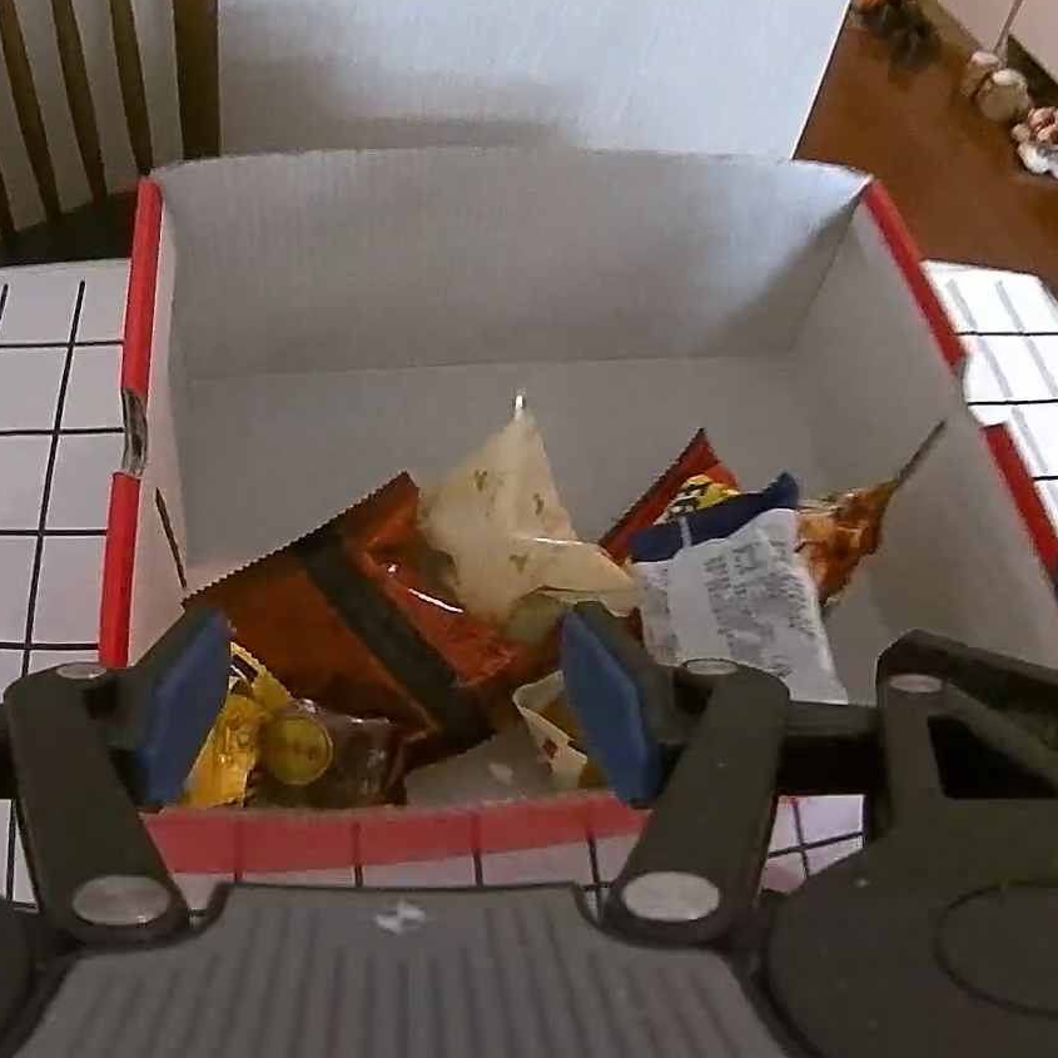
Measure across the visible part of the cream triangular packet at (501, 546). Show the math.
True span ~ 4.5 cm
Edge pixels: (452, 577), (565, 508)
Span in the image = sqrt((565 - 452)**2 + (577 - 508)**2) = 132 px
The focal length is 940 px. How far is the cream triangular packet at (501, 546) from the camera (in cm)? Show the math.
Distance from the camera = focal length * true span / span in the image = 940 * 4.5 / 132 = 32.0 cm
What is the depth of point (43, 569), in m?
0.332
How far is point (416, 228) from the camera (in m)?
0.340
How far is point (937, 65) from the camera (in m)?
2.167
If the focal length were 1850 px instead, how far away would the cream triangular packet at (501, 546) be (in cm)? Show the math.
Distance from the camera = focal length * true span / span in the image = 1850 * 4.5 / 132 = 63.1 cm
